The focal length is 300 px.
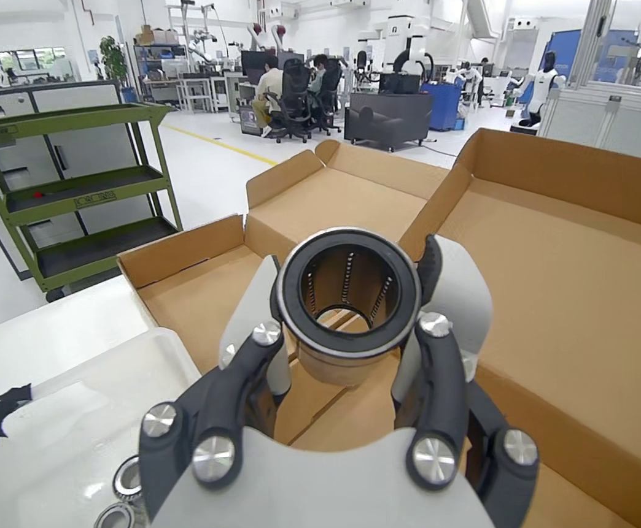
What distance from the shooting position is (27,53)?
415.7cm

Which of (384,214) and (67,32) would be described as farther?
(67,32)

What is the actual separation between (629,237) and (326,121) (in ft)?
12.604

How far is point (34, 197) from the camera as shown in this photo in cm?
120.5

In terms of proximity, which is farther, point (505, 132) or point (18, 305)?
point (18, 305)

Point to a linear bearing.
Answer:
(348, 307)

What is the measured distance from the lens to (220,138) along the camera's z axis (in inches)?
137.79

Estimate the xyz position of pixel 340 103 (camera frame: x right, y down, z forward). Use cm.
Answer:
(24.3, -216.3, 383.9)

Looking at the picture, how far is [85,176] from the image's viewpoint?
4.489ft

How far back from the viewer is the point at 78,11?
14.072 ft

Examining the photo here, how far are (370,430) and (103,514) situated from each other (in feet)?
0.783

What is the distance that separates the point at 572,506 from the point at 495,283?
0.204 m

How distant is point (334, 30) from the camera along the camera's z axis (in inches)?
198.21

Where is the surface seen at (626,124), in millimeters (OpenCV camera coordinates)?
(1972, -904, 1614)

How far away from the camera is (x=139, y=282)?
466 millimetres

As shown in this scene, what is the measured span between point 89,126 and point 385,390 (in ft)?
4.516

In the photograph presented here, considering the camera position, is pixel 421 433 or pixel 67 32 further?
pixel 67 32

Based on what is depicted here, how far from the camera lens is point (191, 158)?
2.922 meters
